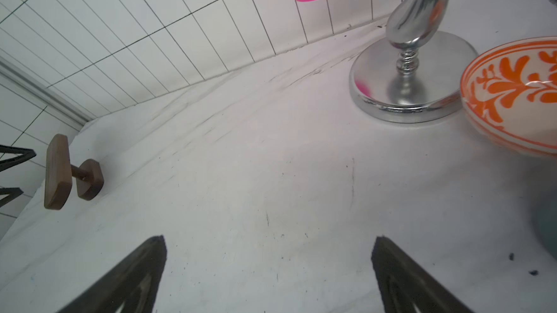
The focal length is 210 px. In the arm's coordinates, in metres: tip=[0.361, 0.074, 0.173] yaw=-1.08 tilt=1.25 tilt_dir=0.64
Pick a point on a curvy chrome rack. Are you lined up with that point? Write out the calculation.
Curvy chrome rack: pixel (410, 82)
Spot straight below the gripper: (338, 298)
Offset right in the image ≈ 0.140 m
Offset up in the image ≈ 0.196 m
Image right, in the arm's axes = (cos(yaw), sin(yaw)) = (cos(-1.08), sin(-1.08)) = (0.471, -0.882)
Image up, in the arm's axes = (-sin(yaw), cos(yaw)) = (0.882, 0.471)
Move = offset right × image right + offset up × image up = 0.140 × (0.471, -0.882) + 0.196 × (0.882, 0.471) = (0.239, -0.031) m
Goal = tip + move = (0.361, 0.074) + (0.239, -0.031) = (0.600, 0.043) m
Distance to move = √(0.239² + (-0.031)²) = 0.241 m
Lined up (within 0.02 m)? 0.241 ≥ 0.02, so no
